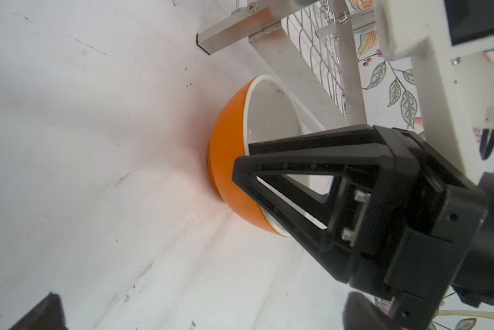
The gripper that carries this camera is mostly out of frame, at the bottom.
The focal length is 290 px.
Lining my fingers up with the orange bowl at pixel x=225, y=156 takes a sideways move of 1.6 centimeters to the right.
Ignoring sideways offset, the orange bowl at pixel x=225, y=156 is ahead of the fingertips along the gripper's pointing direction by 11.2 centimeters.
